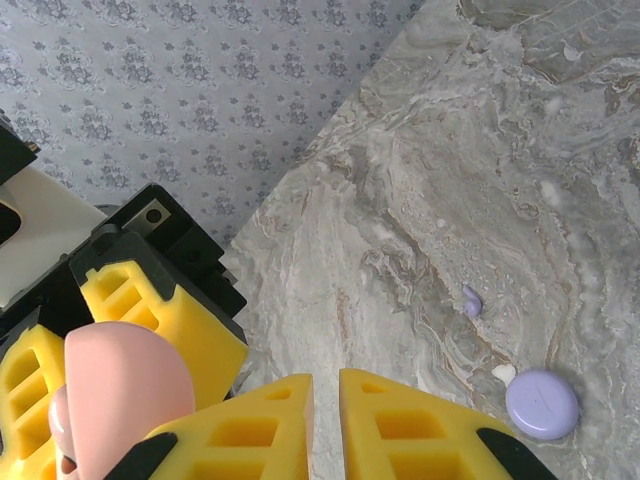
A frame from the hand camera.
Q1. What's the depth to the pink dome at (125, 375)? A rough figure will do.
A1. 3 in

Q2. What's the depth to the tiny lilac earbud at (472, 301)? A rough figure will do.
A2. 15 in

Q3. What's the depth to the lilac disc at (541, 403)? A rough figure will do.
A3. 11 in

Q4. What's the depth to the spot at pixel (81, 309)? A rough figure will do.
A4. 6 in

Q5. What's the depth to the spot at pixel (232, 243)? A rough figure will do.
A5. 30 in

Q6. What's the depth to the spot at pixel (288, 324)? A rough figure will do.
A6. 22 in

